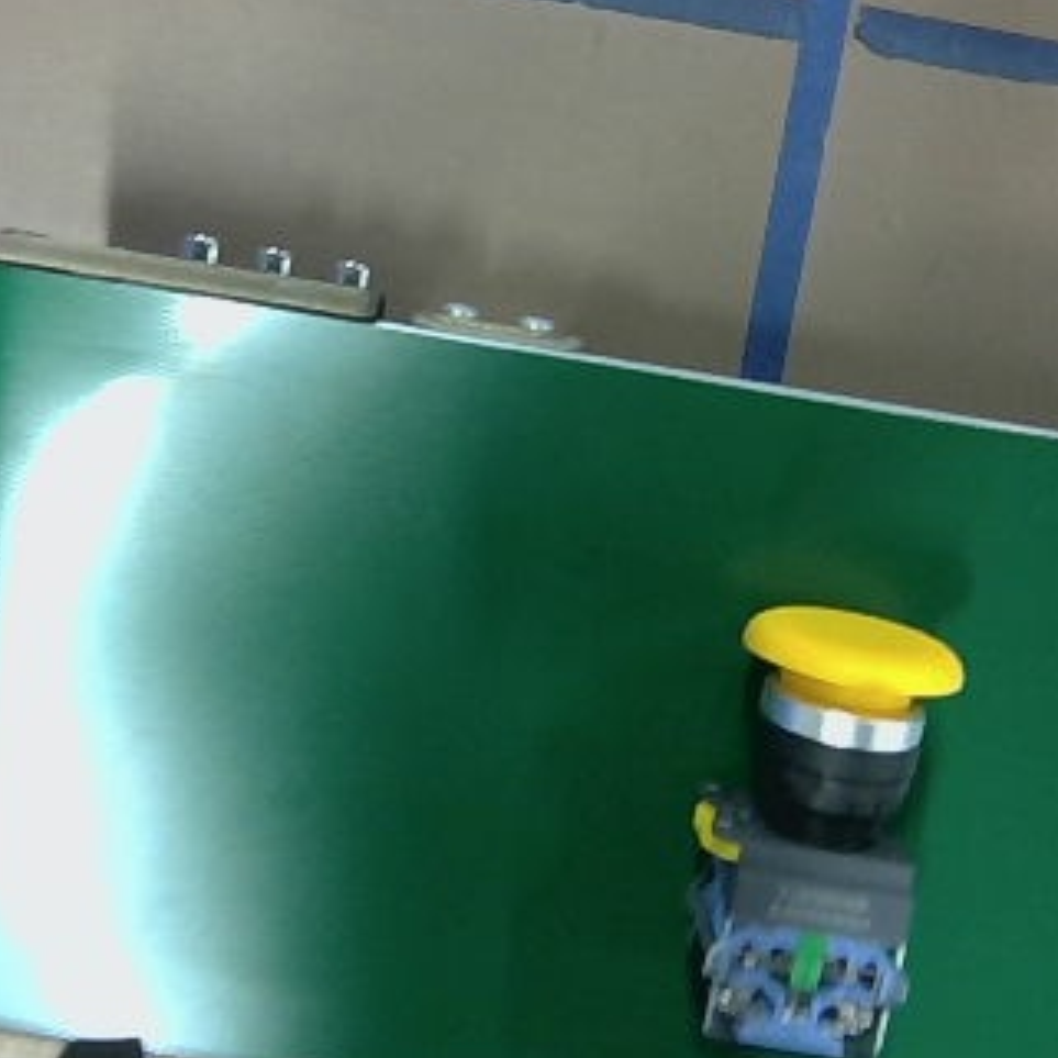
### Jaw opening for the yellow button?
1.9 cm.

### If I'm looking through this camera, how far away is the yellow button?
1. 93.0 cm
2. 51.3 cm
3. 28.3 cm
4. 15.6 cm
3

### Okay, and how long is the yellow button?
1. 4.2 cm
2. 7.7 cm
1

